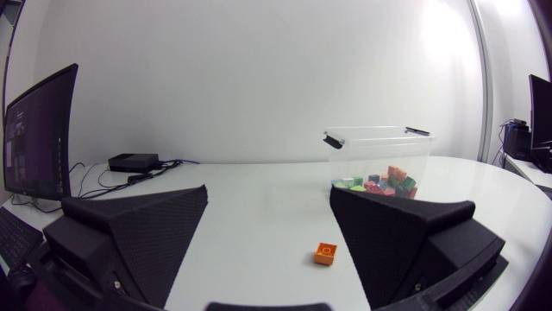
Operator: Depth to the orange brick at (x=325, y=253), please. In mm, please.
Robot: 268 millimetres
Operator: Say which is nearer to the lens: the point at (x=339, y=215) or the point at (x=155, y=79).
Robot: The point at (x=339, y=215)
Operator: Please tell me the depth of the container at (x=379, y=148) as seen from the camera. In mm, please.
Robot: 352 millimetres
Operator: Report the depth value at the point at (x=361, y=105). In mm, please.
Robot: 760 millimetres
Operator: Farther one, the point at (x=155, y=204) or the point at (x=116, y=162)?
Robot: The point at (x=116, y=162)
